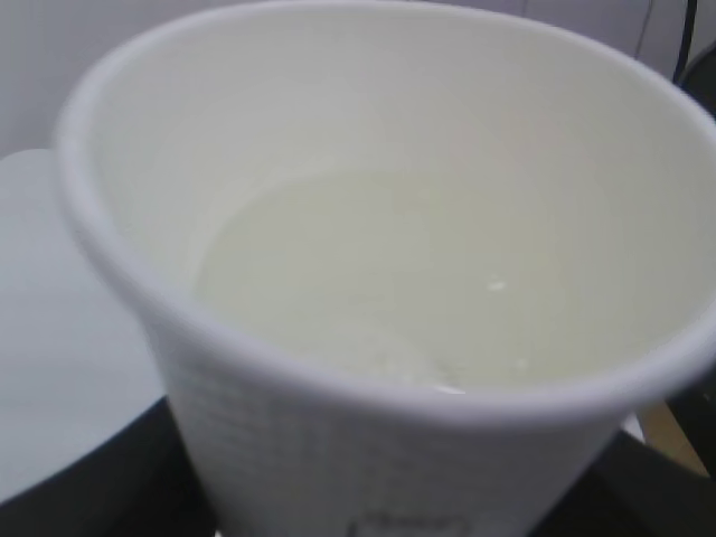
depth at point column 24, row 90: 52.3 centimeters
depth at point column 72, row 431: 32.4 centimeters
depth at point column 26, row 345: 37.4 centimeters
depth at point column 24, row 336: 38.0 centimeters
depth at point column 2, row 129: 53.4 centimeters
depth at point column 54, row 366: 35.9 centimeters
